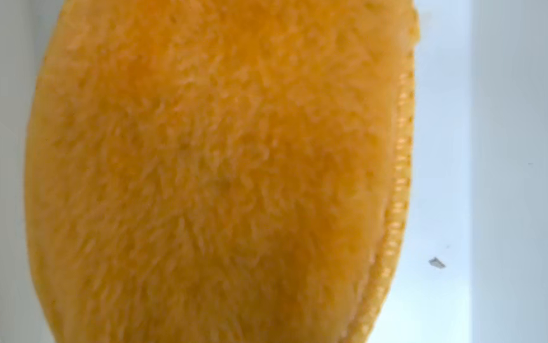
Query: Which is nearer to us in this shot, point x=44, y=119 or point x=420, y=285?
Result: Point x=44, y=119.
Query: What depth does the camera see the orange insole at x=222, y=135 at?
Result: About 8.0 centimetres.
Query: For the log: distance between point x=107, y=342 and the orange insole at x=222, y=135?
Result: About 4.3 centimetres.
